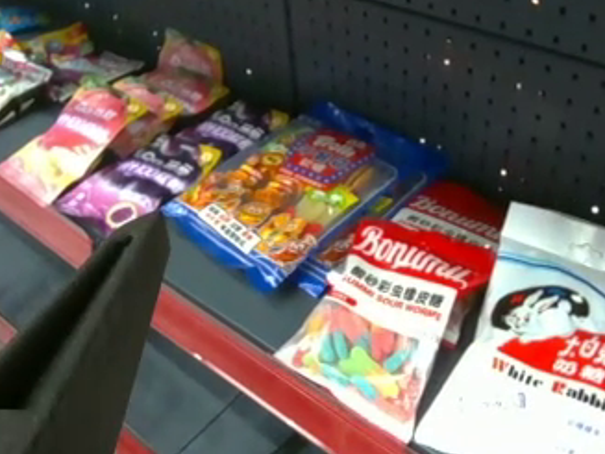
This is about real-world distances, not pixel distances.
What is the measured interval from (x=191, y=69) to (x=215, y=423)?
1.692 feet

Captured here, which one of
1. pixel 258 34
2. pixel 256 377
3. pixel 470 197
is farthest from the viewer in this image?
pixel 258 34

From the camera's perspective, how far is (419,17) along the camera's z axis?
22.92 inches

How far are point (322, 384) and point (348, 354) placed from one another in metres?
0.030

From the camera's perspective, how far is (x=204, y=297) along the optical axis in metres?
0.543

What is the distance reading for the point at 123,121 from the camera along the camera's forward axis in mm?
715

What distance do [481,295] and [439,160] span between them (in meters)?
0.209

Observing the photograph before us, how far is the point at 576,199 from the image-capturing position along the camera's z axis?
57.2 centimetres

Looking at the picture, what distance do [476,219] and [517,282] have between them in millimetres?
130

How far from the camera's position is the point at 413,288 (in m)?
0.477

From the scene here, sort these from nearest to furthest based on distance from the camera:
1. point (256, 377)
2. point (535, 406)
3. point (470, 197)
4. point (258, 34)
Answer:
point (535, 406) < point (256, 377) < point (470, 197) < point (258, 34)

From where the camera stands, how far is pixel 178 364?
98.6 cm

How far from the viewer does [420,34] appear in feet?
1.936

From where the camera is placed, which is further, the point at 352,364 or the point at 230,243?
the point at 230,243

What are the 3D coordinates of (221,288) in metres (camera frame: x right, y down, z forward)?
(-0.072, 0.056, 0.548)

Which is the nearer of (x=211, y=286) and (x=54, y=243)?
(x=211, y=286)

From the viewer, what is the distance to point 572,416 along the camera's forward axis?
1.300 feet

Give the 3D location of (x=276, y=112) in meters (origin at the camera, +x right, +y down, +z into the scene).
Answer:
(-0.030, -0.138, 0.748)

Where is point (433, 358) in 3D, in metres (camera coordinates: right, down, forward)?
(0.100, 0.101, 0.449)

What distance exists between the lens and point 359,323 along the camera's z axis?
1.568 feet

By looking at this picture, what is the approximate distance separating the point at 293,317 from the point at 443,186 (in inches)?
8.96

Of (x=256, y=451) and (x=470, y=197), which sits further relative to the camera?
(x=256, y=451)

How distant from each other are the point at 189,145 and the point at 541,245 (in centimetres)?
41.1
